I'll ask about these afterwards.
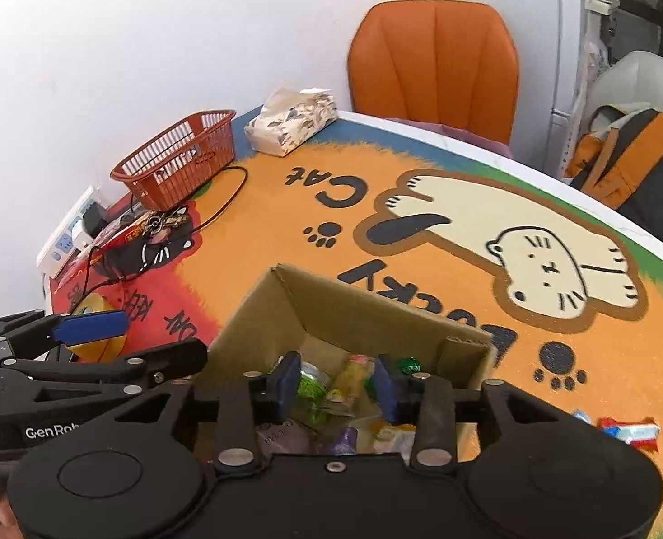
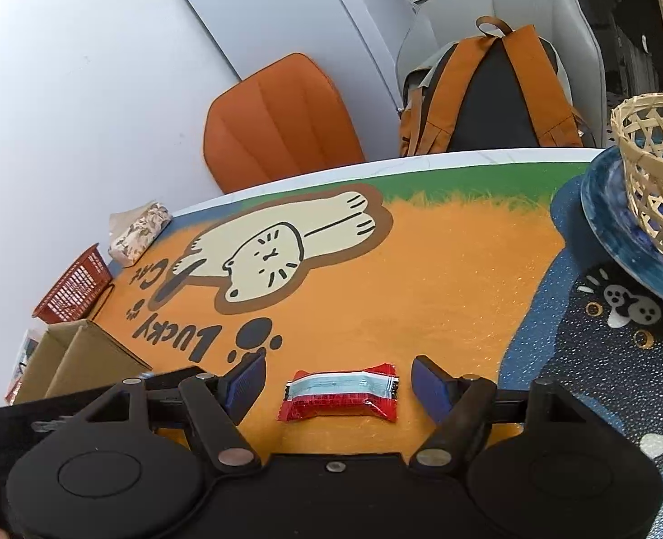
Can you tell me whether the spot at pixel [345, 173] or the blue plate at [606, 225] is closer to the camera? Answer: blue plate at [606, 225]
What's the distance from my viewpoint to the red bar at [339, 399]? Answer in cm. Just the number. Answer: 16.6
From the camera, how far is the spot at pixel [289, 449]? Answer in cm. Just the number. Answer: 17.4
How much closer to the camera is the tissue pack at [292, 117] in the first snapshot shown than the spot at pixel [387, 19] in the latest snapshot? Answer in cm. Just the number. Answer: 29.6
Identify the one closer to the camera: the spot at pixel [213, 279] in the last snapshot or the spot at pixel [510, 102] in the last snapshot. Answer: spot at pixel [213, 279] in the last snapshot
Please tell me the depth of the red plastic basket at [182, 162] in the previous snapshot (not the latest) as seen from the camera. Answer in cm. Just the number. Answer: 45.3
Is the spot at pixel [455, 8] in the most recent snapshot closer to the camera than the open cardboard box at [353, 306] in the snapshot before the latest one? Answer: nope
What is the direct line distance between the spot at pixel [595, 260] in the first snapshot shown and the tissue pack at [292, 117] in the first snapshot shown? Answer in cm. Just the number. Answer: 47.0
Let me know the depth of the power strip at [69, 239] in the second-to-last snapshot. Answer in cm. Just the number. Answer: 47.9
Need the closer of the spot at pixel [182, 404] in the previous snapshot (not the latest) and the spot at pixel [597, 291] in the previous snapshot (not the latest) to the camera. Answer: spot at pixel [182, 404] in the previous snapshot (not the latest)
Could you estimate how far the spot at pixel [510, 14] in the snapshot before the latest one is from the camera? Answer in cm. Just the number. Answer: 61.9
